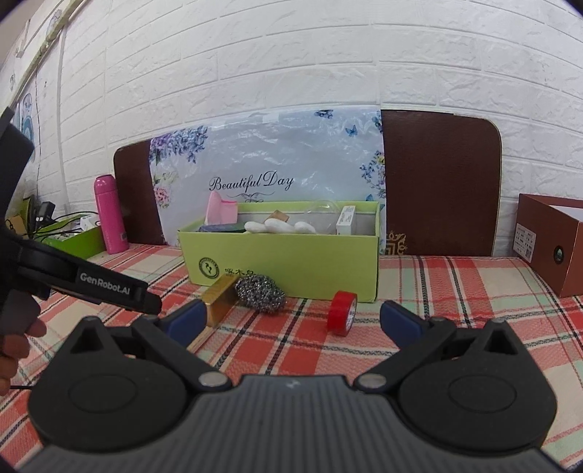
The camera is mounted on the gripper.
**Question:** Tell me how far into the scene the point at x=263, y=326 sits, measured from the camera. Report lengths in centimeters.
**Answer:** I'd estimate 30.0 centimeters.

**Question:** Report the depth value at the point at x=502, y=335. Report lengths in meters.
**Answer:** Roughly 0.066 meters.

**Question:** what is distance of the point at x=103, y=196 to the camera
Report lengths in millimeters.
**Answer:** Roughly 543 millimeters from the viewpoint.

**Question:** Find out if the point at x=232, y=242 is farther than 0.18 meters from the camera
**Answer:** Yes.

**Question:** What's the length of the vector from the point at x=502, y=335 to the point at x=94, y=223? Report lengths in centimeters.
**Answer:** That's roughly 84.0 centimeters.

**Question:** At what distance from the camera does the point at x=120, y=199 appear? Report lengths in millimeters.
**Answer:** That's 624 millimeters.

